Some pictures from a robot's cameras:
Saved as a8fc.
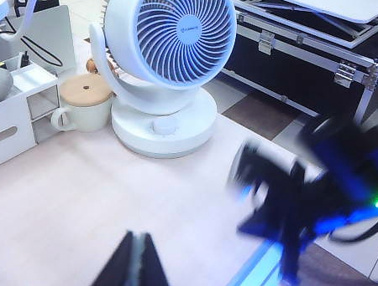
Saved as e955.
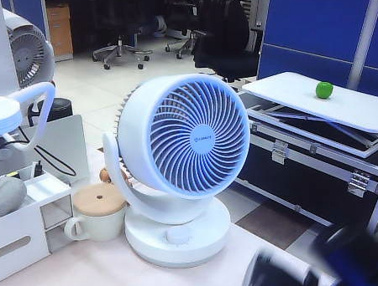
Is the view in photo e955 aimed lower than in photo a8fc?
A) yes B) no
B)
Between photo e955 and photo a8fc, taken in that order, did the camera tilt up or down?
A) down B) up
A)
